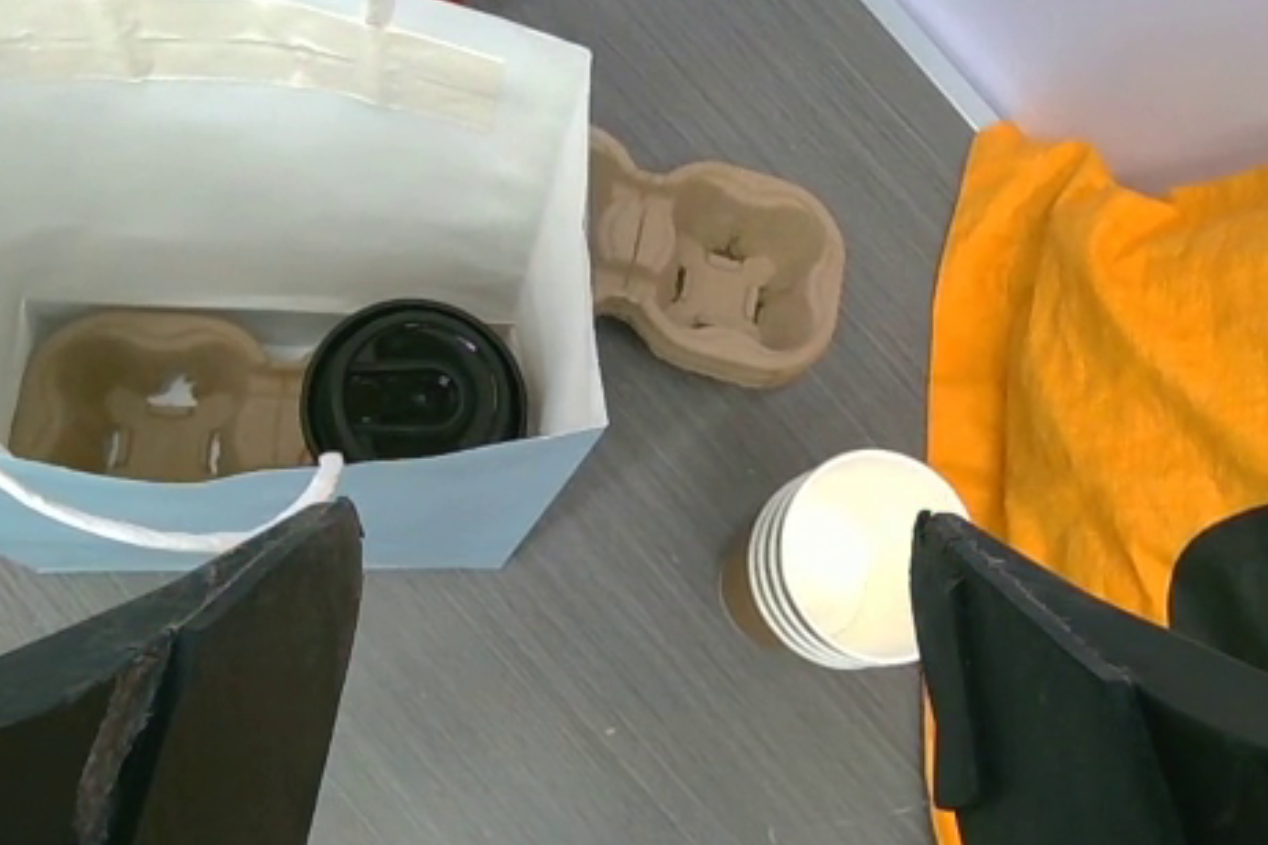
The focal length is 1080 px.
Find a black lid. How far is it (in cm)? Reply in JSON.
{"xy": [413, 377], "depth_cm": 41.8}
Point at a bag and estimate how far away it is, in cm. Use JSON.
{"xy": [17, 144], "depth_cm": 34.8}
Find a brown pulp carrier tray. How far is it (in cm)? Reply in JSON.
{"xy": [717, 256], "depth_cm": 57.6}
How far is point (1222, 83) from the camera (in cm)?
57.5
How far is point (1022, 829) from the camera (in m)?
0.105
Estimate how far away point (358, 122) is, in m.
0.358
